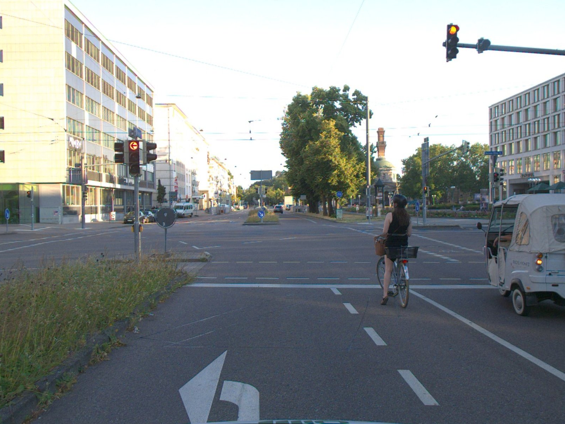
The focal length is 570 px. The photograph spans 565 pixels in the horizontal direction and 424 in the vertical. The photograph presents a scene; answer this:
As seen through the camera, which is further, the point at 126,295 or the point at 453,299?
the point at 453,299

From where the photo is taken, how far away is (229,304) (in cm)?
915

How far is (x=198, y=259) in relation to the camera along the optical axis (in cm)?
1663

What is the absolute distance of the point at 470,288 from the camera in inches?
449

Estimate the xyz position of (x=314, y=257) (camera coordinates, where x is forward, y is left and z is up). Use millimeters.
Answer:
(18294, -1015, -1377)

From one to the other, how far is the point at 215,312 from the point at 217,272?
5.56 meters

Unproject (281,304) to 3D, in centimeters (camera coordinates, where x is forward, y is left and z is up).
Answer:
(927, 2, -143)

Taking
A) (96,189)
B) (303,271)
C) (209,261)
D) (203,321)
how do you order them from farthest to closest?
(96,189)
(209,261)
(303,271)
(203,321)

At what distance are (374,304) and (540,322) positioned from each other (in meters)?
2.45

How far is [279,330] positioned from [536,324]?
11.8 ft

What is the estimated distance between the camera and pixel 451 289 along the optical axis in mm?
11255

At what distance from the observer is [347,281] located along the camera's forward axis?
483 inches

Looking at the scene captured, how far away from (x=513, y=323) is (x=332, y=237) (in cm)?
1939

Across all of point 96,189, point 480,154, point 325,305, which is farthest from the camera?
point 96,189

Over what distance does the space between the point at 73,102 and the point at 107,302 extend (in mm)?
60314

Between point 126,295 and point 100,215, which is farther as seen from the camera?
point 100,215

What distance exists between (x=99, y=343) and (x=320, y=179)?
202 feet

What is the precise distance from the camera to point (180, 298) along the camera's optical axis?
31.3 feet

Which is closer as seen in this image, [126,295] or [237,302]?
[126,295]

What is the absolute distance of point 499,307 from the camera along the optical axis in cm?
916

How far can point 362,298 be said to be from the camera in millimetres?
10037

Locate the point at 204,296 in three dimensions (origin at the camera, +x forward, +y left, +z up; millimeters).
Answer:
(9903, 1354, -1395)

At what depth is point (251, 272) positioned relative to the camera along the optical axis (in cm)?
1412
